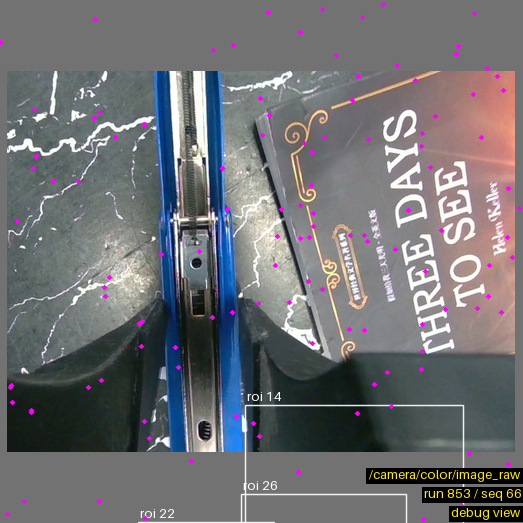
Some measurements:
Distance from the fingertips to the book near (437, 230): 10.7 centimetres.
